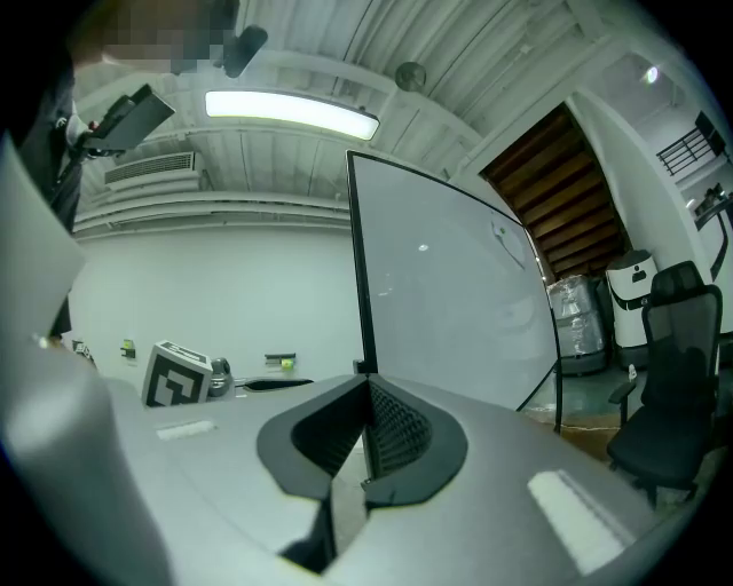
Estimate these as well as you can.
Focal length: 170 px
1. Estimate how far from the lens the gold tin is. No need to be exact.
I can't find the gold tin in this picture.
